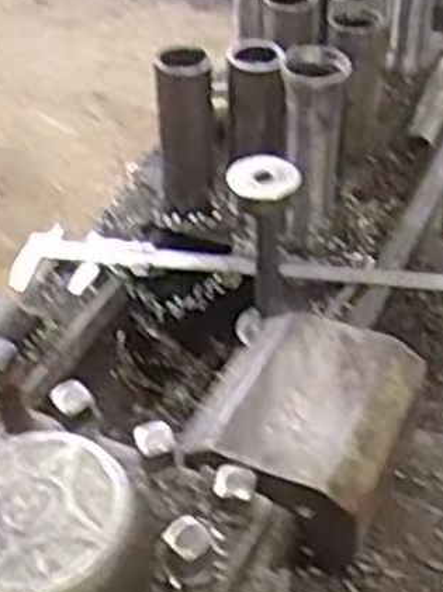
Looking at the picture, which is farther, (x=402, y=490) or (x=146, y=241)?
(x=146, y=241)

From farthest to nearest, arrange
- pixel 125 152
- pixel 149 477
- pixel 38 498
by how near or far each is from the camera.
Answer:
pixel 125 152 → pixel 149 477 → pixel 38 498

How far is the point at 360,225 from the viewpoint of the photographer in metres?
0.891

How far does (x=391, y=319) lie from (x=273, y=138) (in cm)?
20.0

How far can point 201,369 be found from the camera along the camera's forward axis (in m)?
0.915

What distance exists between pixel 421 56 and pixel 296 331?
544 millimetres

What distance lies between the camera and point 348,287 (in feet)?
2.753

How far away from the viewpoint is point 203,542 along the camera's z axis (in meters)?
0.410

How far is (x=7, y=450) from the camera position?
433mm

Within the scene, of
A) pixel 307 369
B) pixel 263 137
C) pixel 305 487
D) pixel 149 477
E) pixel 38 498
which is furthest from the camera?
pixel 263 137

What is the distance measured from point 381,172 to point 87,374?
1.176 ft

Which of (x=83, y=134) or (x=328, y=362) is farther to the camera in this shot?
(x=83, y=134)

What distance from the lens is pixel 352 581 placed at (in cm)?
60.7

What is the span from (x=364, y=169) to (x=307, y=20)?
0.534 ft

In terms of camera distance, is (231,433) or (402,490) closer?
(231,433)

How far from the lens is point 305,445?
0.570m

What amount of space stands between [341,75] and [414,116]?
212 mm

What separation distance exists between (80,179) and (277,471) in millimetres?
1870

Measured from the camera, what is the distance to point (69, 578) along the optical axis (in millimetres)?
385

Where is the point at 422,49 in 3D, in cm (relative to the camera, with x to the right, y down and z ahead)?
(23.0, -28.1, 105.7)

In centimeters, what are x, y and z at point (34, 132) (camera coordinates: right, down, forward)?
(-49.0, -42.9, 247.6)

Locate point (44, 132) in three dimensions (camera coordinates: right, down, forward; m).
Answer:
(-0.464, -0.429, 2.475)

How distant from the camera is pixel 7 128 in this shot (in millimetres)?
2493
